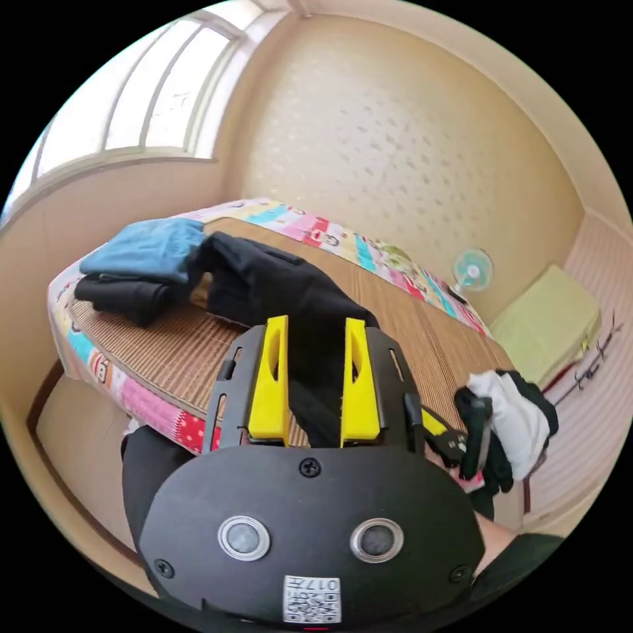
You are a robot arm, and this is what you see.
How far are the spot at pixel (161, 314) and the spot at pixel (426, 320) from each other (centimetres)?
Between the spot at pixel (161, 314) and the spot at pixel (426, 320), the distance is 86.1 centimeters.
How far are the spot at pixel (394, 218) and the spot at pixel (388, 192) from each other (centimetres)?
Between the spot at pixel (394, 218) and the spot at pixel (388, 192), the distance is 20.9 centimeters.
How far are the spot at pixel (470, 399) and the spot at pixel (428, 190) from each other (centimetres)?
Between the spot at pixel (470, 399) and the spot at pixel (428, 190), the distance is 149.4 centimeters.
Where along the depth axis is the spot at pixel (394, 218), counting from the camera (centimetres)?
As far as I can tell, the spot at pixel (394, 218) is 125.3 centimeters from the camera.
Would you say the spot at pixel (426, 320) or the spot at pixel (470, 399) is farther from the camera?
When the spot at pixel (426, 320) and the spot at pixel (470, 399) are compared by camera distance, the farther is the spot at pixel (426, 320).
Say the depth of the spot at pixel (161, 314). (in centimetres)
In camera coordinates, the spot at pixel (161, 314) has a depth of 29.4 centimeters.
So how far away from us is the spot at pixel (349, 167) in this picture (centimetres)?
Seen from the camera, the spot at pixel (349, 167) lies at a depth of 109.4 centimeters.
